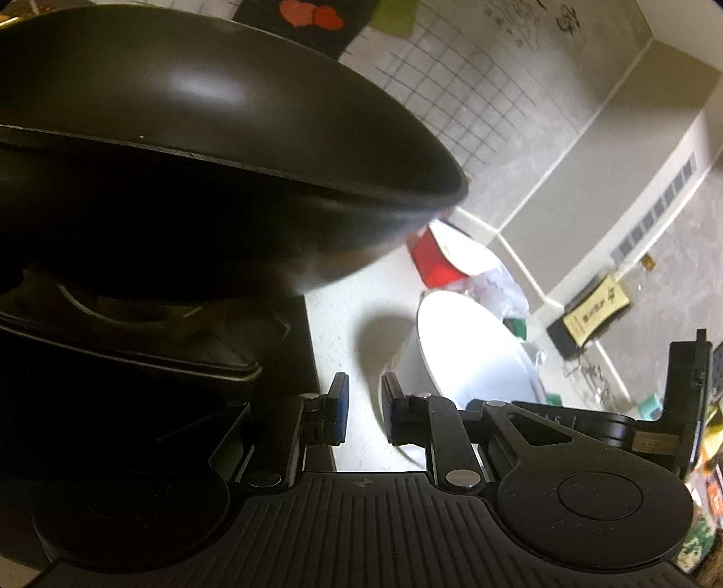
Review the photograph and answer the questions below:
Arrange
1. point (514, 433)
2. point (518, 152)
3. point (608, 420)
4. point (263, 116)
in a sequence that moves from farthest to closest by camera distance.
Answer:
point (518, 152) → point (263, 116) → point (608, 420) → point (514, 433)

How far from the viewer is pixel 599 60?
0.395m

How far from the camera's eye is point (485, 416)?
89 millimetres

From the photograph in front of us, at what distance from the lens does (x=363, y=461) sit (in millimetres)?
213

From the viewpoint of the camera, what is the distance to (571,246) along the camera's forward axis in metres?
0.533

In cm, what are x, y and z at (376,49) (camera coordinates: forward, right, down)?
(36.7, 1.8, -34.3)

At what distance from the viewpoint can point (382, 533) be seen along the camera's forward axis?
1.81 inches

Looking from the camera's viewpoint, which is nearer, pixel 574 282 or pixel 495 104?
pixel 495 104

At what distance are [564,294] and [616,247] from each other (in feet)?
0.480

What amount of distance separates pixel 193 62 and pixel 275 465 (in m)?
0.310

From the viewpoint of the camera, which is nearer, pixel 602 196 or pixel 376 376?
pixel 376 376

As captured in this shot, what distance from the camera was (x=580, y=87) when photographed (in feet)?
1.452

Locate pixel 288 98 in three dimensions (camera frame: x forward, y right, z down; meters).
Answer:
(0.252, -0.065, -0.176)

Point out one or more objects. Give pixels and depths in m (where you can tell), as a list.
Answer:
- dark wok [204,149]
- stove [136,362]: 0.162 m
- red tray [436,263]: 0.427 m

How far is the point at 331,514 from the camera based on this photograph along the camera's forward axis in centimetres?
5.1

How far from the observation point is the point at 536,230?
1.983 feet

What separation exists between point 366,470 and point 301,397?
14.1 centimetres

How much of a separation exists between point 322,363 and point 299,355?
2.4 cm
